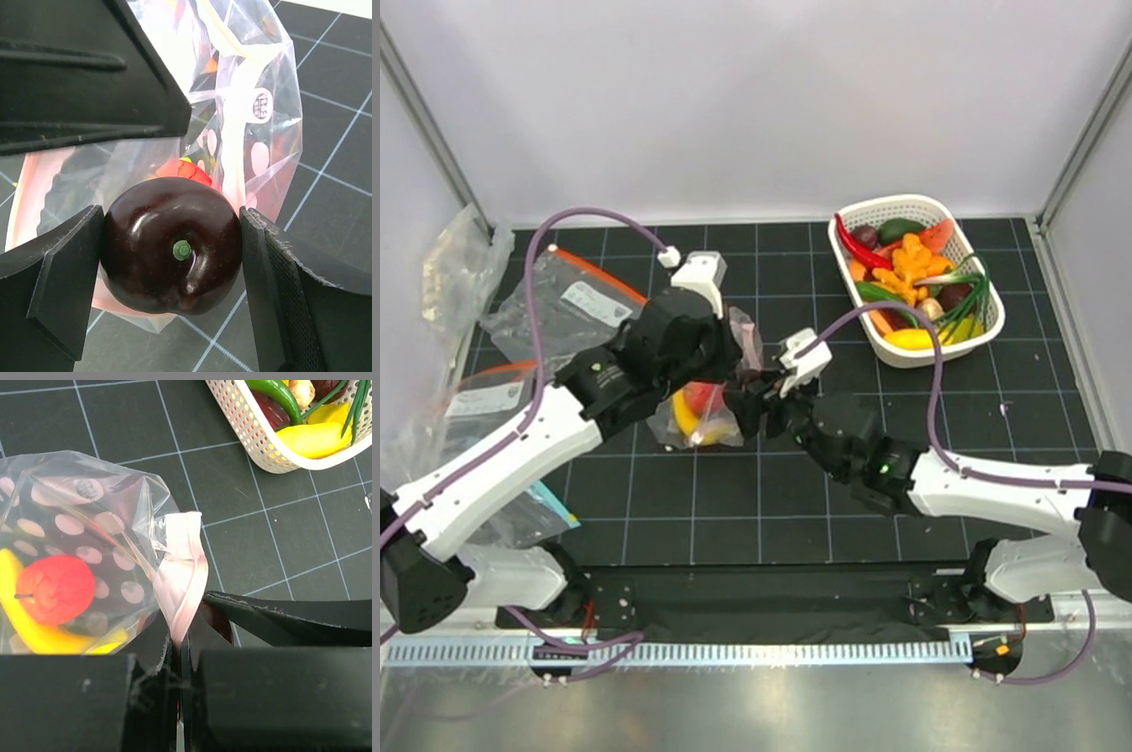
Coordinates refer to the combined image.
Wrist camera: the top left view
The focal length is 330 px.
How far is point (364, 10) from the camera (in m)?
0.50
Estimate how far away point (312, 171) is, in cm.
37.2
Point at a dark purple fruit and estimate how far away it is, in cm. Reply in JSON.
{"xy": [159, 229], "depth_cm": 12.4}
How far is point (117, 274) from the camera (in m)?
0.12
